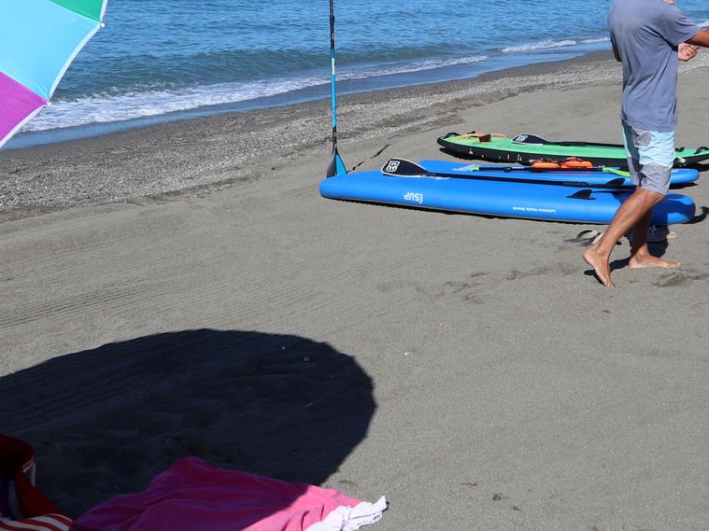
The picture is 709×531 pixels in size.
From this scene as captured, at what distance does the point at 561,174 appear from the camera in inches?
370

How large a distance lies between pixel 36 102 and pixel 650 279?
16.2 ft

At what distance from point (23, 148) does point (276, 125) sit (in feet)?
11.6

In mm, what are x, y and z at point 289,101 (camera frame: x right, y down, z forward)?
(-1133, -2837, 18228)

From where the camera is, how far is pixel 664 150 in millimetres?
6184

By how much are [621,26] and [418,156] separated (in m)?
5.01

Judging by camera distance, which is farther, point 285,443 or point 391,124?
point 391,124

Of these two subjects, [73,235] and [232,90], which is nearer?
[73,235]

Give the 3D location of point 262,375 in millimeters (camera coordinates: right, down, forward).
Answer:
(-455, 526, 5217)

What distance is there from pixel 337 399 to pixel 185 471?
3.23 feet

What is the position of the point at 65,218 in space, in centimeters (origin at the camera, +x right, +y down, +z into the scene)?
(-239, -38, 864)

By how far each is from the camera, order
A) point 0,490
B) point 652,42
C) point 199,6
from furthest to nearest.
point 199,6 → point 652,42 → point 0,490

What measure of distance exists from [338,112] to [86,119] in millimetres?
3892

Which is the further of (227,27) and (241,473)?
(227,27)

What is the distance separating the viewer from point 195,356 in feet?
17.9

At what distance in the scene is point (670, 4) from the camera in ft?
20.3

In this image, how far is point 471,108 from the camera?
49.6 feet

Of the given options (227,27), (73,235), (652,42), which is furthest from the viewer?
(227,27)

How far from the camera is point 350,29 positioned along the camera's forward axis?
33656 millimetres

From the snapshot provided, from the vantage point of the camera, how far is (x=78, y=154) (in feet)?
42.0

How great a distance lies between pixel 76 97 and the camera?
61.5ft

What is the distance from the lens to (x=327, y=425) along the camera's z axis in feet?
15.3

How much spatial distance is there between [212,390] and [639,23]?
10.3 feet
